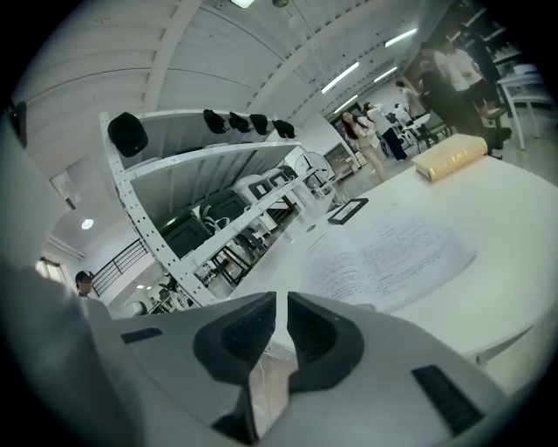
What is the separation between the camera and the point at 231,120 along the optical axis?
890mm

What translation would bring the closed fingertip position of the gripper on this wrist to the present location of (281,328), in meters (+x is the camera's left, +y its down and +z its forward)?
(-0.006, 0.187, 0.158)

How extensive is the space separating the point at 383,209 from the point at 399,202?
0.055 metres

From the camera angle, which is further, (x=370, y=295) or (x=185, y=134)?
(x=185, y=134)

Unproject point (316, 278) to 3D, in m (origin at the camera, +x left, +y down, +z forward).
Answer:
(-0.093, 0.135, 0.326)

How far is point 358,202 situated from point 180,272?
700 millimetres

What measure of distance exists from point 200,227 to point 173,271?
0.351 m

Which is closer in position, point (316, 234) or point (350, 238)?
point (350, 238)

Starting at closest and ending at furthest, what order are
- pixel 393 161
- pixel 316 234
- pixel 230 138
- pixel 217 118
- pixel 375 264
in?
1. pixel 375 264
2. pixel 316 234
3. pixel 217 118
4. pixel 230 138
5. pixel 393 161

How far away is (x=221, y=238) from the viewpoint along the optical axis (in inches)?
19.85

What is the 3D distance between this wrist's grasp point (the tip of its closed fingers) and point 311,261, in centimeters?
32.7

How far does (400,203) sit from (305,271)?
35.0 cm

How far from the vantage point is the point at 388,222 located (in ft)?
0.960

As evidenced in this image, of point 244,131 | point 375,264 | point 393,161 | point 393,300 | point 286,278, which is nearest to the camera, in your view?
point 393,300

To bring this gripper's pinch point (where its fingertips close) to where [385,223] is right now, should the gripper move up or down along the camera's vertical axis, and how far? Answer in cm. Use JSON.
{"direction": "up", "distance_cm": 6.2}

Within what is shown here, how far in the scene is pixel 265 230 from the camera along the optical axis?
459.1 centimetres

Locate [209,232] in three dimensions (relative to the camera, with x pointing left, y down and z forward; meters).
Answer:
(0.401, 0.035, 0.684)

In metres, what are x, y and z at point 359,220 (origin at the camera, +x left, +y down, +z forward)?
(-0.262, -0.020, 0.405)

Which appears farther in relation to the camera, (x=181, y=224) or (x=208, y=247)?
(x=181, y=224)

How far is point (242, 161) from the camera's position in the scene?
1097 mm

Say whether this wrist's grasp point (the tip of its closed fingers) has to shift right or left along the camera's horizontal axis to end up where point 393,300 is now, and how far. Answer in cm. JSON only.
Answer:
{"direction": "right", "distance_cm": 18.0}

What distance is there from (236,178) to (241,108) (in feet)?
6.667

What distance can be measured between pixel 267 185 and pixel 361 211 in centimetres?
85.8

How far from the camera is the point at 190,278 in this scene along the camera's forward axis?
1.218 ft

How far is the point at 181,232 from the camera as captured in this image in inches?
22.33

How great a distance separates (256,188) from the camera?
102.3cm

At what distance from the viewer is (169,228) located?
0.527 m
